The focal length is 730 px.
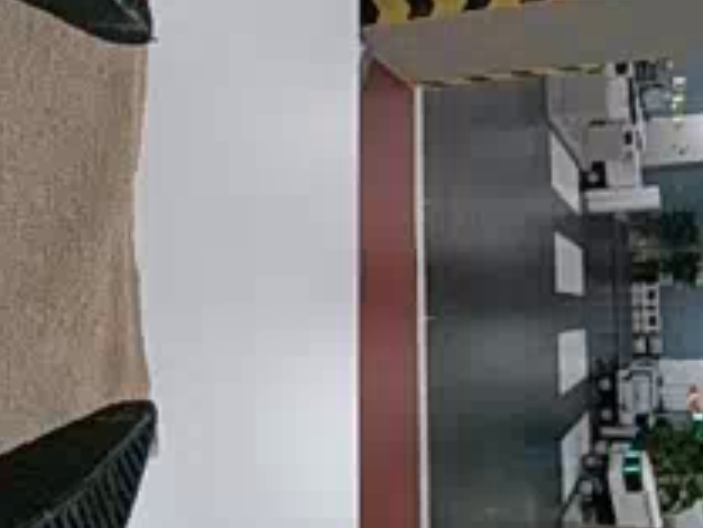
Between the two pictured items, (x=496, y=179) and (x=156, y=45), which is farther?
(x=496, y=179)

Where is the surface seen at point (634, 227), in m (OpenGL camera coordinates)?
(5.016, 0.650, -12.432)

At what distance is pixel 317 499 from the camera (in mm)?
522

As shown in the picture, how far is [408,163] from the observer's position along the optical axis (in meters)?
3.192

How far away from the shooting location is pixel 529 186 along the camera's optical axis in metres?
5.635

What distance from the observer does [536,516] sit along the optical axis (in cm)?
528.5

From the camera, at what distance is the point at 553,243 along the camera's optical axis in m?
6.470

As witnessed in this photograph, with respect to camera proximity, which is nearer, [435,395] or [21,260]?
[21,260]

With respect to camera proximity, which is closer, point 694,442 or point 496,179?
point 496,179

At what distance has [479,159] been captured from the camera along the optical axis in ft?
14.143

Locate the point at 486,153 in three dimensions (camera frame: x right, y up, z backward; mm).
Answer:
(851, 698, -4491)

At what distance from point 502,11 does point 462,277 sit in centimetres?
187.6

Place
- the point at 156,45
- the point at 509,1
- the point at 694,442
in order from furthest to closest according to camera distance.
the point at 694,442 > the point at 509,1 > the point at 156,45

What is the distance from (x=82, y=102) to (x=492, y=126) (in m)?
4.515

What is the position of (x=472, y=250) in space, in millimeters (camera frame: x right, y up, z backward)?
(691, 78, -4080)

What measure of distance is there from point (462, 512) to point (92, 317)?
145.93 inches

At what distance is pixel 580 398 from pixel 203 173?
7633 millimetres

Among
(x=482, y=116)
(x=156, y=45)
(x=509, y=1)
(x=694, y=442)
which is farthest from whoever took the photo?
(x=694, y=442)

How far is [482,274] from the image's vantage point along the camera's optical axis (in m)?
4.259

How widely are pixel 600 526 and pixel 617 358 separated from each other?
17.431 ft

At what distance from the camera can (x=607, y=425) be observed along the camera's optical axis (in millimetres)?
8923

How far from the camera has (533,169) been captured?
5.868 metres

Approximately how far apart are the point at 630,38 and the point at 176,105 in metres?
2.436
